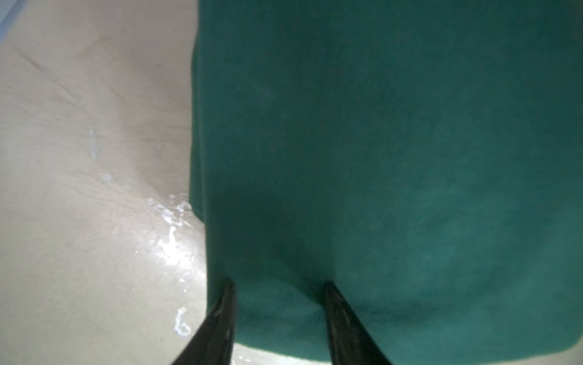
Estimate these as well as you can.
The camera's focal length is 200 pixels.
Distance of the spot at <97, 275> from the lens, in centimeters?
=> Roughly 12 cm from the viewpoint.
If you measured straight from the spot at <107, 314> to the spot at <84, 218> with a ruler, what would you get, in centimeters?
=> Roughly 6 cm in a straight line.
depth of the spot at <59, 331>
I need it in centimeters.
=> It's about 12 cm away.
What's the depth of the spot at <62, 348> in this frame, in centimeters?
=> Looks like 12 cm.
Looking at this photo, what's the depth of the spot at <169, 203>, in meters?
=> Roughly 0.12 m from the viewpoint.
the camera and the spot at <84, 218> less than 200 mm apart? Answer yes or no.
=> Yes
